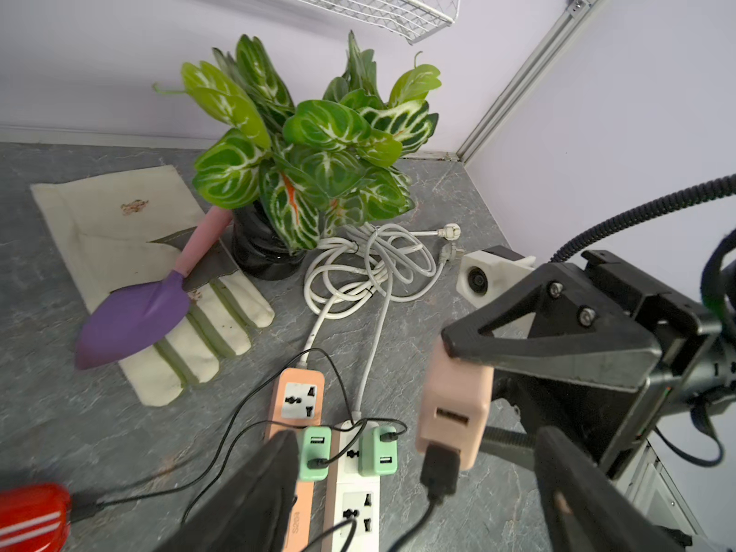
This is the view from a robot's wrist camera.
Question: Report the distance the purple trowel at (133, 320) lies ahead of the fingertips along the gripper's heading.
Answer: 19 cm

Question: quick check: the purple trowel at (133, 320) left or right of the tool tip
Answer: left

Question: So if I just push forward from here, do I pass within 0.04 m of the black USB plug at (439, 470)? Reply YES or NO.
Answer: YES

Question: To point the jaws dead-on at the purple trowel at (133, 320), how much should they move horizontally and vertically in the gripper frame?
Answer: left by 27 cm, down by 9 cm

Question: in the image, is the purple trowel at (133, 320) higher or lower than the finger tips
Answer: higher

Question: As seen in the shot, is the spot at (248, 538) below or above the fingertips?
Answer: below

